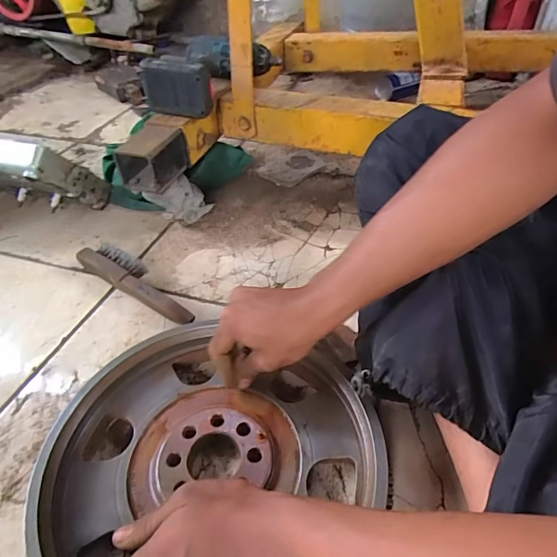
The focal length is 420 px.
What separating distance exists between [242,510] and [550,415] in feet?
0.758

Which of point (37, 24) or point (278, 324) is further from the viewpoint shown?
point (37, 24)

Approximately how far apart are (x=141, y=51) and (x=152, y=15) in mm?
167

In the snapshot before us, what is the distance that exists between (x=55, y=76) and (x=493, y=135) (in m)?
1.452

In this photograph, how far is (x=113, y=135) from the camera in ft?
3.374

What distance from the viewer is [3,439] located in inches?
17.47

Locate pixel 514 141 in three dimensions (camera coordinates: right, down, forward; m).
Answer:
(0.173, -0.100, 0.307)

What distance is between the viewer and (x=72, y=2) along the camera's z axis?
50.49 inches

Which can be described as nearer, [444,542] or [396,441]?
[444,542]

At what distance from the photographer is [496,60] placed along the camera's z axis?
3.106 ft

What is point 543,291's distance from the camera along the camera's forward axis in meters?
0.365

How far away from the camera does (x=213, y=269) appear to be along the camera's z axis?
2.125 feet

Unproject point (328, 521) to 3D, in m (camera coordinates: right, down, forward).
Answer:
(0.029, 0.142, 0.244)

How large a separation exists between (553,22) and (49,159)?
110.5cm

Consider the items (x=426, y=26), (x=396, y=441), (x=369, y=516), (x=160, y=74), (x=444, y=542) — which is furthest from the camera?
(x=426, y=26)

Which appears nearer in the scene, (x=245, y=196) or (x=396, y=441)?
(x=396, y=441)

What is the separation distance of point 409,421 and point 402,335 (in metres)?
0.122

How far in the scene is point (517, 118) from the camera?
0.304m

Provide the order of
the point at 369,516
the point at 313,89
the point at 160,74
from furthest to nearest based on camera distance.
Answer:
the point at 313,89 > the point at 160,74 > the point at 369,516

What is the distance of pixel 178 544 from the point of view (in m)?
0.283

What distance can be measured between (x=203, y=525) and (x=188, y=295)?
362 millimetres

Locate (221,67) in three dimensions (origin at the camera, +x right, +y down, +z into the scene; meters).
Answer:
(-0.100, -0.368, 0.727)

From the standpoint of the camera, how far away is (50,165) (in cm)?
63.7
